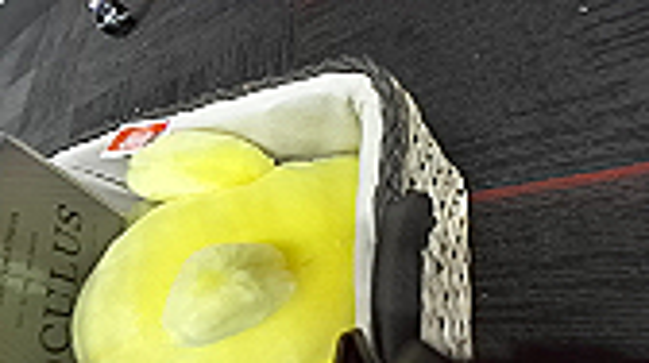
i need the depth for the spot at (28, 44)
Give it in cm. 120.0 centimetres
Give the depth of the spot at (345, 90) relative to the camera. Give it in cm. 17.7 centimetres
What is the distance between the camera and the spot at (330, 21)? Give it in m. 0.440 metres
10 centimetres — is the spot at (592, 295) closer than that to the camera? no
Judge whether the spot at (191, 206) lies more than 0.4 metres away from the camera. no
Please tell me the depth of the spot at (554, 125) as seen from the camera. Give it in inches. 10.6 inches
